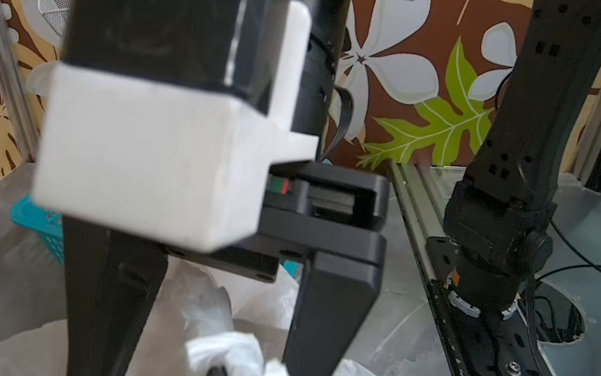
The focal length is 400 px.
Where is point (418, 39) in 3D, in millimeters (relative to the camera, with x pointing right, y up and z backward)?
(174, 216, -655)

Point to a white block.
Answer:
(154,166)

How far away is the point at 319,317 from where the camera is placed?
118 mm

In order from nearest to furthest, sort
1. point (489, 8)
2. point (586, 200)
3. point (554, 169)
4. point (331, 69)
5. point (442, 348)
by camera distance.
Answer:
point (331, 69) < point (554, 169) < point (442, 348) < point (489, 8) < point (586, 200)

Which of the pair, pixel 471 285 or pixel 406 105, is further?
pixel 406 105

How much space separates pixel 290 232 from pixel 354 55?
1.949 feet

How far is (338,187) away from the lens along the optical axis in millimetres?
133

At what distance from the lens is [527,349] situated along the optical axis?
0.460m

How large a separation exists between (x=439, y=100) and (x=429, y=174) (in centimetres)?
11.9

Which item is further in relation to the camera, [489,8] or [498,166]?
[489,8]

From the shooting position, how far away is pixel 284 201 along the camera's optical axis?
4.95 inches

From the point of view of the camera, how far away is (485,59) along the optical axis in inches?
26.49

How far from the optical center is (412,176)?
73.7cm

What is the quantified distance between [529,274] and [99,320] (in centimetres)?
44.3

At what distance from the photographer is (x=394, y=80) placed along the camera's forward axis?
0.689 m

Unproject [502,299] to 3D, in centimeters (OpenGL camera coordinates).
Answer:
(20.5, -10.9, -47.7)

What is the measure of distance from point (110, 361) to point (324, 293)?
2.84 inches

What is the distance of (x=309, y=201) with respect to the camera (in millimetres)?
131
